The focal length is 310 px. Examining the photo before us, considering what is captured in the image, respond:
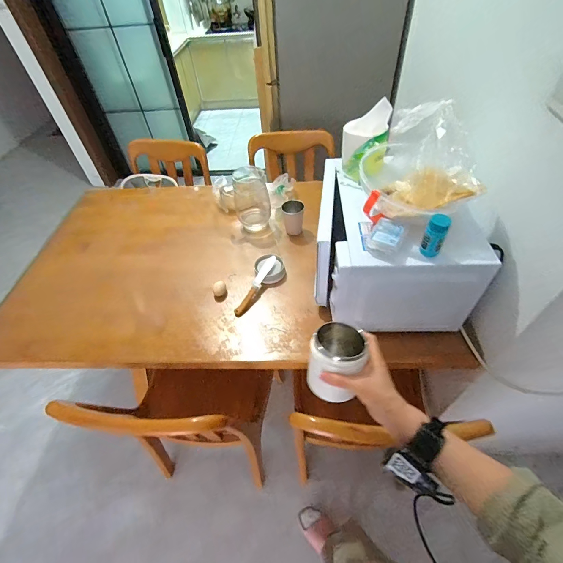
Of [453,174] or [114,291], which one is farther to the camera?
[114,291]

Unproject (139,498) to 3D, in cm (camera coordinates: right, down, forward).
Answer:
(-57.5, 87.9, 126.8)

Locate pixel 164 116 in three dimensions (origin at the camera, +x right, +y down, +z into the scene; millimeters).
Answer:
(-926, -1308, 2486)

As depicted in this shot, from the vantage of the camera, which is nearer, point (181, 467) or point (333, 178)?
point (333, 178)

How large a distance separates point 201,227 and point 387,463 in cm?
95.2

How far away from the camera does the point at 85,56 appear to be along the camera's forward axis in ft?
7.094

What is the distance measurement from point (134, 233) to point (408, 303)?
3.242 feet

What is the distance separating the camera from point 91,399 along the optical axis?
1556mm

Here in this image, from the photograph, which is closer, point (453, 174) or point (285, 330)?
point (453, 174)

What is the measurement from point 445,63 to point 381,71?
45.1cm

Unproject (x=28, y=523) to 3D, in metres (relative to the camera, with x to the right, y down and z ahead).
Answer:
(-1.032, 0.989, 1.283)

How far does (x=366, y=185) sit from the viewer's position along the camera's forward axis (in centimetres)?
66.9

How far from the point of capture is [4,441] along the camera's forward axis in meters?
1.425

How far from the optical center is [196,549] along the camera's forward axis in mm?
1139

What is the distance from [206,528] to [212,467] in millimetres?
198

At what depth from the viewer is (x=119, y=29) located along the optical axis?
2.044 m

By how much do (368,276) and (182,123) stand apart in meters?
2.428

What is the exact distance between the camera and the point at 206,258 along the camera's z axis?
1.044 metres

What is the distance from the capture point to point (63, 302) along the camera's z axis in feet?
3.096

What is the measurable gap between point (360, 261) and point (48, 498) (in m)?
1.642

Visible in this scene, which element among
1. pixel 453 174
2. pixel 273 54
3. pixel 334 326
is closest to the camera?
pixel 334 326

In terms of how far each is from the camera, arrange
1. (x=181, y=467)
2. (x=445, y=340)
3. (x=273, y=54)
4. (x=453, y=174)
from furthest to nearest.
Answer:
(x=273, y=54) > (x=181, y=467) > (x=445, y=340) > (x=453, y=174)

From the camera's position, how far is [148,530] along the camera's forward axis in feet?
3.977
